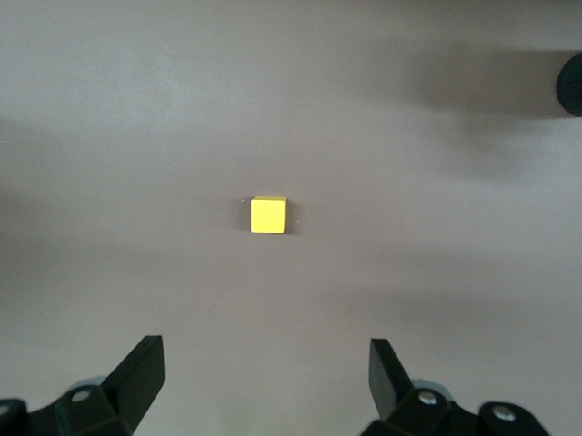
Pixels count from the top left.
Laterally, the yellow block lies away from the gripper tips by 24 mm to the left.
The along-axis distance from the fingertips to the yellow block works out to 367 mm.
